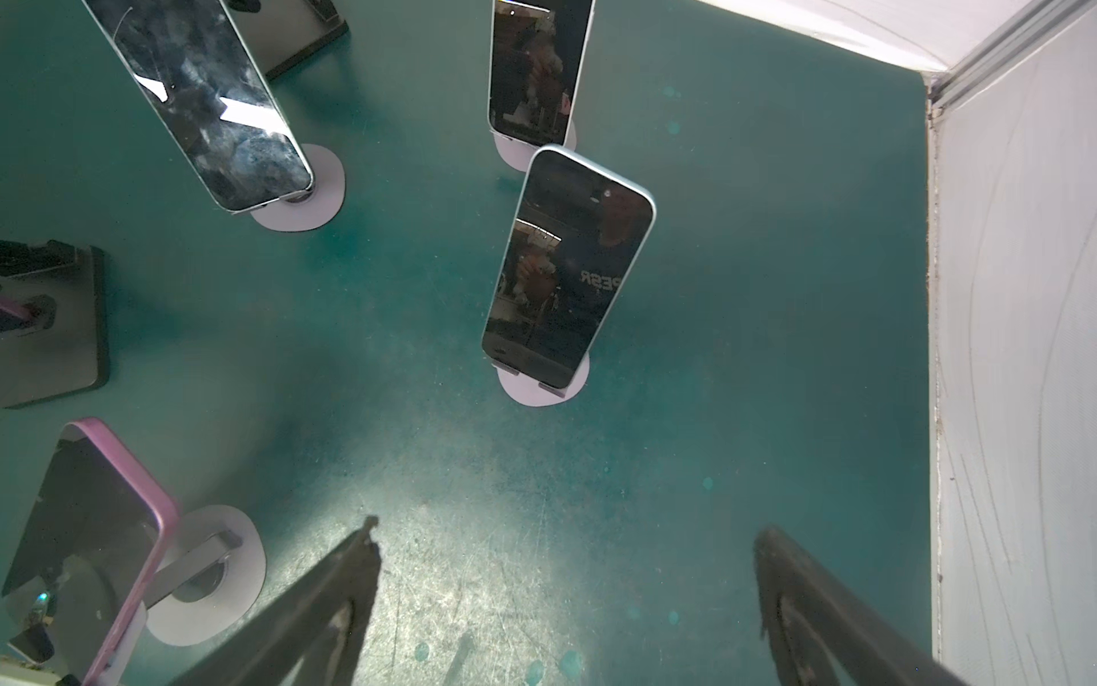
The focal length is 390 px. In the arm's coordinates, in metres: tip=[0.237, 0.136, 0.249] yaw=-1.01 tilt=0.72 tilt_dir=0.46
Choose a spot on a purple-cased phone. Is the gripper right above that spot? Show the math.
Purple-cased phone: pixel (161, 506)
Spot straight below the gripper: (537, 470)
Gap right in the picture ≈ -0.176 m
Gap up in the picture ≈ -0.003 m
Picture right, in the arm's axes = (cos(yaw), sin(yaw)) = (cos(-1.01), sin(-1.01)) = (0.532, -0.847)
Picture up, in the arm's axes = (-sin(yaw), cos(yaw)) = (0.847, 0.532)
Move = gap right · picture right + gap up · picture up = -0.176 · (0.532, -0.847) + (-0.003) · (0.847, 0.532) = (-0.096, 0.147) m
New position = tip + move = (0.237, 0.136) + (-0.096, 0.147) = (0.141, 0.283) m
Length of the move = √((-0.096)² + 0.147²) = 0.176 m
Lined up (within 0.02 m)? 0.176 ≥ 0.02, so no
